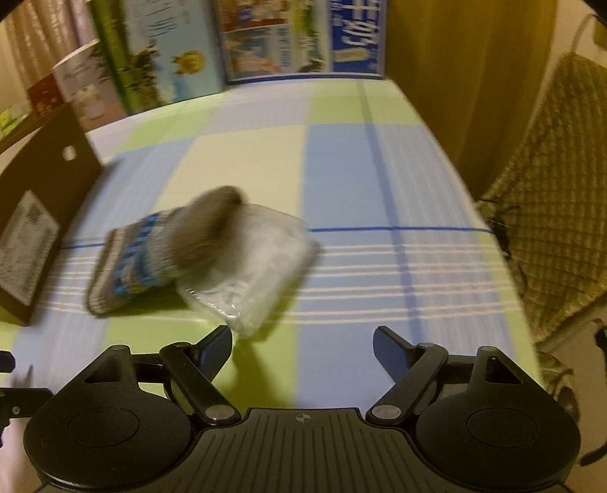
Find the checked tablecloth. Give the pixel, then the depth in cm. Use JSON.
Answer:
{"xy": [341, 171], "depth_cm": 25.5}

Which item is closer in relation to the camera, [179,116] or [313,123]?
[313,123]

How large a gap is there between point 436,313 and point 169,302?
7.23 inches

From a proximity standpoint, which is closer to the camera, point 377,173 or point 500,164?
point 377,173

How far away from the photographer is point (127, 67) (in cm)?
33.2

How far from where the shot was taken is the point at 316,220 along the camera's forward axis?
221 mm

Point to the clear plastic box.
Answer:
(258, 273)

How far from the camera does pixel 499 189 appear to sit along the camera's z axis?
591mm

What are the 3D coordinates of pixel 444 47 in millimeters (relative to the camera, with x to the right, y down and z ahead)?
(293, -446, 408)

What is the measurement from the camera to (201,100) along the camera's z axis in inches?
15.80

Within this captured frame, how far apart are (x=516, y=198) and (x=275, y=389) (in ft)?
2.328

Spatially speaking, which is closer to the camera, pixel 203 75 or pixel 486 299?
pixel 486 299

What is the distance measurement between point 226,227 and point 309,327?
8.4cm

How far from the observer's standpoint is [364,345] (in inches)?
6.36

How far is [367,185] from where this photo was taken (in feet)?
0.793

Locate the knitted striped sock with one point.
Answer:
[151,258]

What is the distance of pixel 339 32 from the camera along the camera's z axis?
341 millimetres

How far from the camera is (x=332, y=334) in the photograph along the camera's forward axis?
0.167m

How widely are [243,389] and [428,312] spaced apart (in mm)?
124

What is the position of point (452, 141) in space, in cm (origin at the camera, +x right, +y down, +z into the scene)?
(37.8, -30.8, 60.2)
